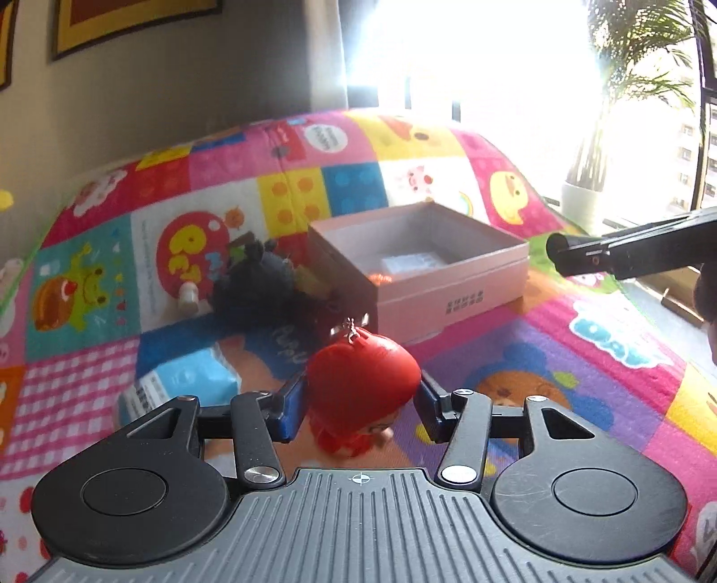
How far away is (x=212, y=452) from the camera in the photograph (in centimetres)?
21.4

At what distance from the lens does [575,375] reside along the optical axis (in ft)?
0.818

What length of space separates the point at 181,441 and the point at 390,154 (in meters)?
0.557

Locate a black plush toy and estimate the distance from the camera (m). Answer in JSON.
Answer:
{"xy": [256, 283], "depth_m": 0.323}

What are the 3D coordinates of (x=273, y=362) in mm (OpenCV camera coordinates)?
(-81, 61, 306)

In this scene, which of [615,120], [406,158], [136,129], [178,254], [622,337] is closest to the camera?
[622,337]

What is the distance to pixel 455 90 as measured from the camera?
234.1 centimetres

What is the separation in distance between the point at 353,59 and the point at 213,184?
1.849 feet

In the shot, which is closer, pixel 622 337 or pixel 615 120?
pixel 622 337

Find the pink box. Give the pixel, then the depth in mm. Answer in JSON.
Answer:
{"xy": [448, 296], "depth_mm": 309}

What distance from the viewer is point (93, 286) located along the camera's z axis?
36.1cm

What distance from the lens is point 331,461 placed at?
0.681ft

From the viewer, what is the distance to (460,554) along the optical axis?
1.55 inches

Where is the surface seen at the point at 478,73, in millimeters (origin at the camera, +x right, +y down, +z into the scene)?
(935, -1750, 2079)

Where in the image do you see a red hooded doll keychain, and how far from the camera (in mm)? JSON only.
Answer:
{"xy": [363, 381], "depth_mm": 115}

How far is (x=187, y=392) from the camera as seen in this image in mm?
212

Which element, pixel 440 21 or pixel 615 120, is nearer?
pixel 615 120

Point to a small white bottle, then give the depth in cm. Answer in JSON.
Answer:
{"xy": [188, 303], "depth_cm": 36.9}

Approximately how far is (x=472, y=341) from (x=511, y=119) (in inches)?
94.04

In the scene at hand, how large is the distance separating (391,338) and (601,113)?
1.791m

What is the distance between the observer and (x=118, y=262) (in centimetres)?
38.3

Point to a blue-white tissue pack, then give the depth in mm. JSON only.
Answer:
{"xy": [188, 386], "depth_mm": 217}
